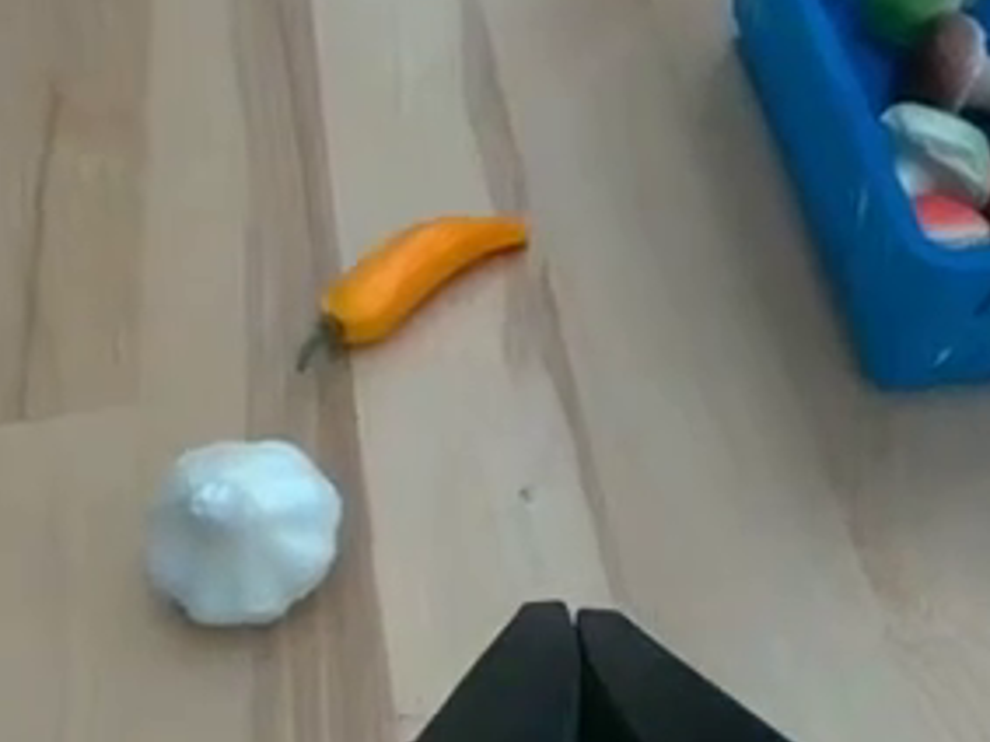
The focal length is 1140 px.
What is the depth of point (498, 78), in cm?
29.9
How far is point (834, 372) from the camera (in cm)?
24.5
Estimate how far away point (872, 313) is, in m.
0.23
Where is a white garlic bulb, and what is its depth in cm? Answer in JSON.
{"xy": [243, 530], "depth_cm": 20.2}
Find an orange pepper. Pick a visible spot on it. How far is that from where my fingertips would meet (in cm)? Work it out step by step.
Where the fingertips would meet: at (584, 651), depth ≈ 10.9 cm
Orange pepper: at (418, 267), depth ≈ 25.1 cm
Ahead = object depth − fingertip depth = 25.1 − 10.9 = 14.2 cm
Right of the fingertips ≈ -2.3 cm
Down from the fingertips ≈ -6.0 cm
Straight-line distance = √(ahead² + right² + down²) = √(14.2² + (-2.3)² + (-6.0)²) = 15.6 cm
